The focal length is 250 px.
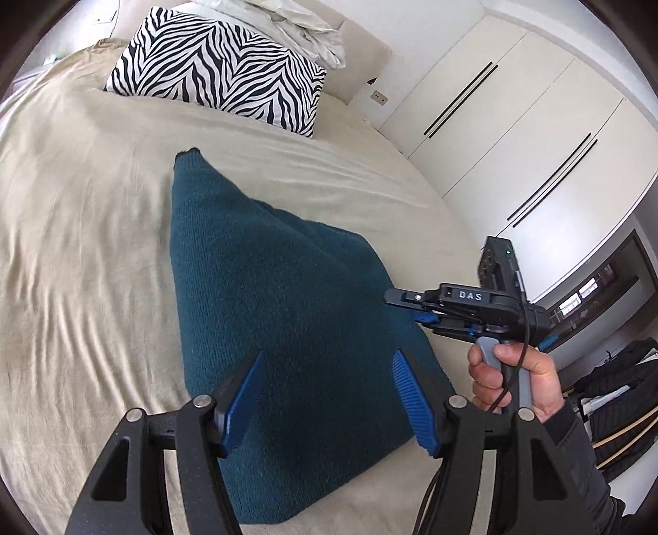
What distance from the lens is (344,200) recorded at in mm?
472

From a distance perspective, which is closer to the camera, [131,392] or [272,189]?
[131,392]

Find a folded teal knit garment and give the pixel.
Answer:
(263, 288)

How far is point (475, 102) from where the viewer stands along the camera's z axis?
4.234ft

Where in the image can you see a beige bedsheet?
(82, 246)

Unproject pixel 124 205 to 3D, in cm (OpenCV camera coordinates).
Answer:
(-22.6, -8.6, 19.9)

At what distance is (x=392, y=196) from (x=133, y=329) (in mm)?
653

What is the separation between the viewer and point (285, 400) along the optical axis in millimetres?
169

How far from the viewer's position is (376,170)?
2.361 feet

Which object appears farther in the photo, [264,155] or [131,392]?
[264,155]

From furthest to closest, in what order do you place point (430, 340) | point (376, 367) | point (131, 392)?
1. point (430, 340)
2. point (376, 367)
3. point (131, 392)

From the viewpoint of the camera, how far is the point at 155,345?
162mm

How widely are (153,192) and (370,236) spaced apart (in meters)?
0.356

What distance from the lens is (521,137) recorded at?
44.43 inches

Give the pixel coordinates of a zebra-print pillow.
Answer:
(222, 69)

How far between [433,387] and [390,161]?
3.256 ft

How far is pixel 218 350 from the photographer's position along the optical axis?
15.7 cm

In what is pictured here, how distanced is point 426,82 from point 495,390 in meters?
2.342

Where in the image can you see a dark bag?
(627,412)

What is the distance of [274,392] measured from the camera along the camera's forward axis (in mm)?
166

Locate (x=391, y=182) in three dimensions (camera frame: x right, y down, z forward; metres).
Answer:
(0.199, -0.320, 0.736)
